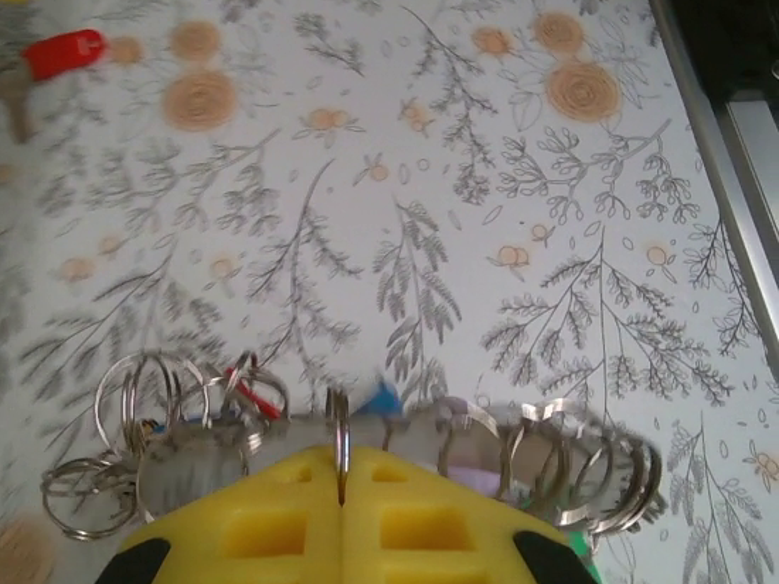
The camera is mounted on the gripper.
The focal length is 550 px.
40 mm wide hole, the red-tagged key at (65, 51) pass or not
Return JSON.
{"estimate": true}
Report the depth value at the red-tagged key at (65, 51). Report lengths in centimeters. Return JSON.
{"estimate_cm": 29.2}
